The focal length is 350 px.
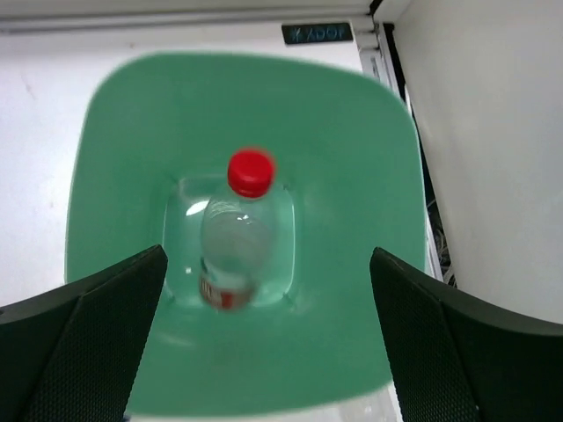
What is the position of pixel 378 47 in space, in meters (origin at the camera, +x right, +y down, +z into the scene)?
(0.157, -0.274, 0.556)

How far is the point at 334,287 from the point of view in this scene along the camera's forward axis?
333 mm

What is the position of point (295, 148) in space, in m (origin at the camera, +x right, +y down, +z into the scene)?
(0.014, -0.070, 0.356)

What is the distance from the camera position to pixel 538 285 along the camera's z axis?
1.393 ft

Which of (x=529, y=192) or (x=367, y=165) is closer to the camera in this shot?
(x=367, y=165)

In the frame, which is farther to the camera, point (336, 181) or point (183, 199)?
point (183, 199)

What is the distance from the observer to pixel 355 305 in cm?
28.5

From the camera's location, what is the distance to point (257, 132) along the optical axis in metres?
0.344

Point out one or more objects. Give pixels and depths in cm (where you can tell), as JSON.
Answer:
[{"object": "red-capped bottle", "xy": [234, 236]}, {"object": "bin", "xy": [352, 149], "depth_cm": 29.7}]

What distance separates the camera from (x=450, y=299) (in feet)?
0.293

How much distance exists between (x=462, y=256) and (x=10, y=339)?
0.588 meters

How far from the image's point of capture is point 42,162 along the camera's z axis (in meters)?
0.411

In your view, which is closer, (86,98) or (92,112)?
(92,112)

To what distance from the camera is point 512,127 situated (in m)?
0.416

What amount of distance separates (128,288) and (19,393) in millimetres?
48

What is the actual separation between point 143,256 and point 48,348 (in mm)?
56

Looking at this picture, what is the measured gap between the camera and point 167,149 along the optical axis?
337 millimetres

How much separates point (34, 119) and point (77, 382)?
442 mm
